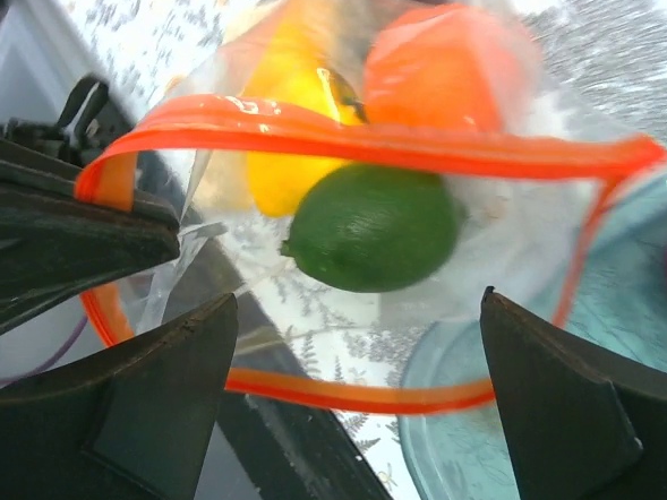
[request] Measure the sideways offset of the green round fruit from the jaws. (in millimeters)
[reply] right: 7
[request] From the tips of the fingers, how far forward along the approach axis is the green round fruit in millimeters? Number only.
[reply] 51
